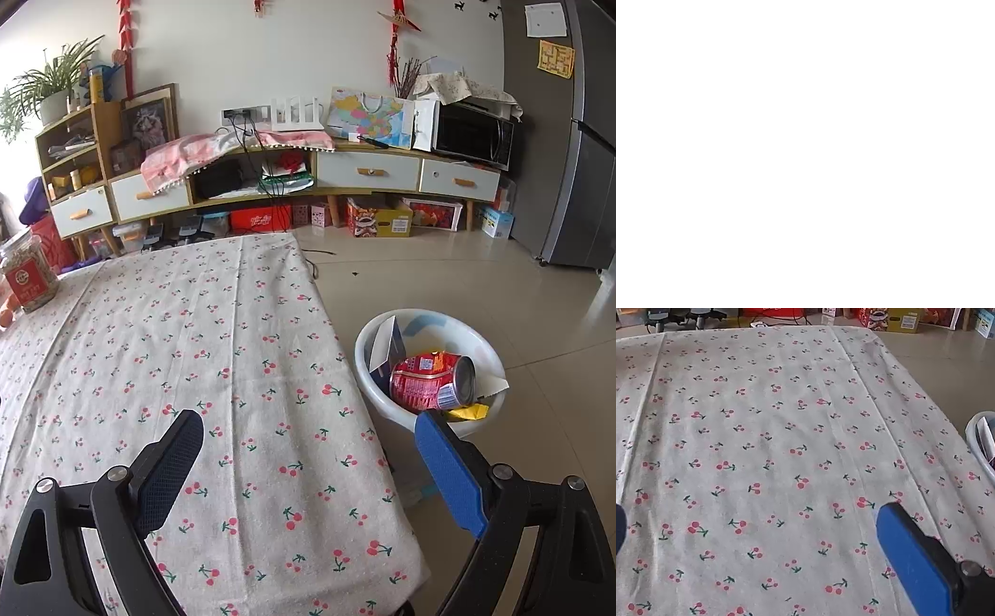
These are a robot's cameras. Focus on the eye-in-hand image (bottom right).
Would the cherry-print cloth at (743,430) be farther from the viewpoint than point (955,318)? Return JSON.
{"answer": false}
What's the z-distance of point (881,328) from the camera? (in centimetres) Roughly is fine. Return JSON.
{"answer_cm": 124}
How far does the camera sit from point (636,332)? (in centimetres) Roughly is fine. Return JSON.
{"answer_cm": 106}
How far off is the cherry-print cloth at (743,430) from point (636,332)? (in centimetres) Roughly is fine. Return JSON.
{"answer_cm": 111}
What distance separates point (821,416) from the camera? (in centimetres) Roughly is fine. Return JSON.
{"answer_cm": 36}
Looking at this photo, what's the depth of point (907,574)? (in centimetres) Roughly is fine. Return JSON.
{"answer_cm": 9}
